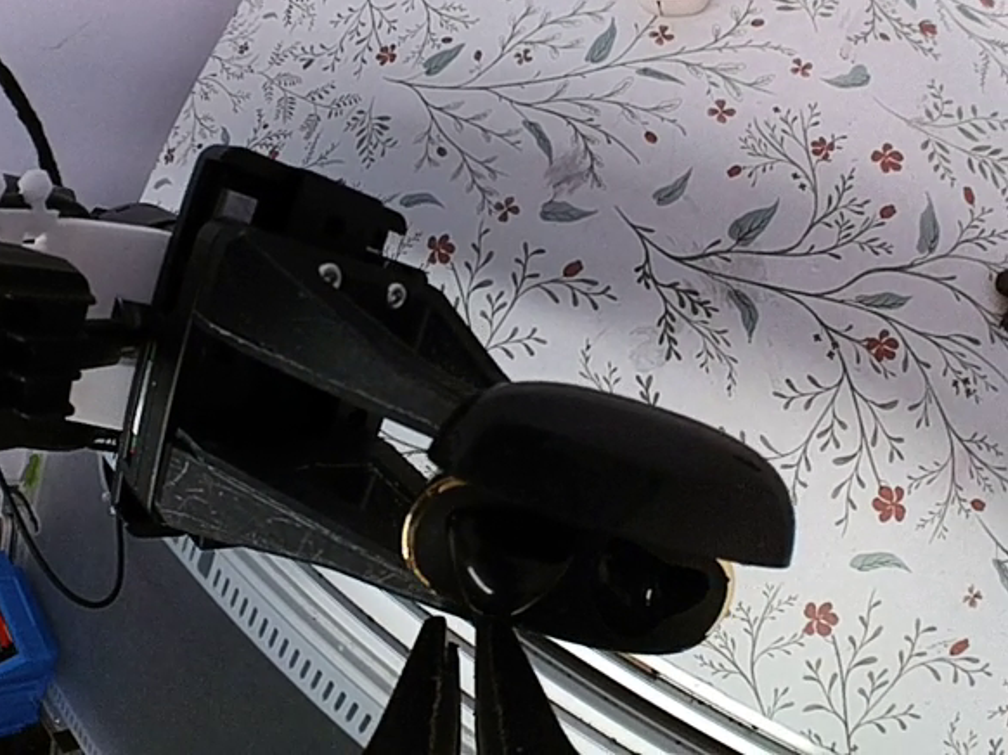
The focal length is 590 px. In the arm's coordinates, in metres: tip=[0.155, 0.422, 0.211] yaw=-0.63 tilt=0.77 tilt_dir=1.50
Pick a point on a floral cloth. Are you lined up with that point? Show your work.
Floral cloth: pixel (726, 217)
Where the gripper would land, going straight down: (653, 511)
Offset right in the image ≈ 0.049 m
Offset up in the image ≈ 0.141 m
Image right, in the arm's axes = (cos(yaw), sin(yaw)) = (cos(-0.63), sin(-0.63)) = (0.808, -0.589)
Image up, in the arm's axes = (-sin(yaw), cos(yaw)) = (0.589, 0.808)
Move = offset right × image right + offset up × image up = 0.049 × (0.808, -0.589) + 0.141 × (0.589, 0.808) = (0.123, 0.085) m
Goal = tip + move = (0.155, 0.422) + (0.123, 0.085) = (0.278, 0.507) m
Length of the move = √(0.123² + 0.085²) = 0.150 m
Lined up (within 0.02 m)? 0.150 ≥ 0.02, so no
